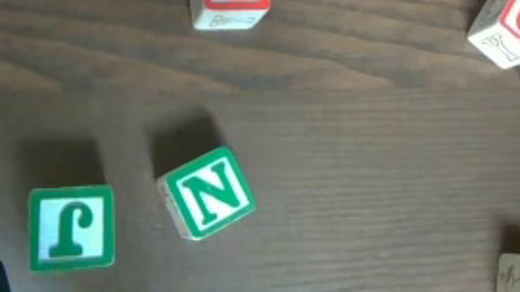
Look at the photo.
Is the green block at pixel (x=208, y=191)'s width under 20 millimeters?
=> No.
Please report the distance between the lens and the green block at pixel (x=208, y=191). Use millimeters.
=> 252
